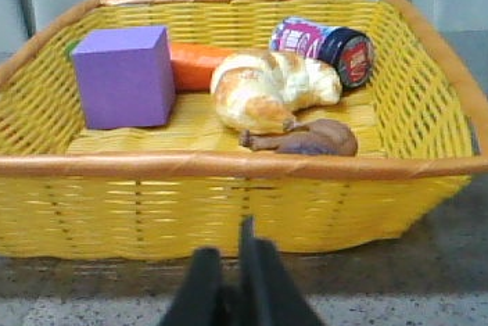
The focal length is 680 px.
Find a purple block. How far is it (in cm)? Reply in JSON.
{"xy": [124, 64], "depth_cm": 47.7}
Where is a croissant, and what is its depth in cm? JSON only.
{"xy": [259, 85], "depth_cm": 45.9}
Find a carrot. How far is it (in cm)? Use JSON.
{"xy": [194, 60], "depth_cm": 54.6}
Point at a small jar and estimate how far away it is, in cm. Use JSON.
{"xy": [345, 49], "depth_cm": 51.6}
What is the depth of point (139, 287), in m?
0.317
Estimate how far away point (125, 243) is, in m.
0.304
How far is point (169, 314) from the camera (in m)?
0.090
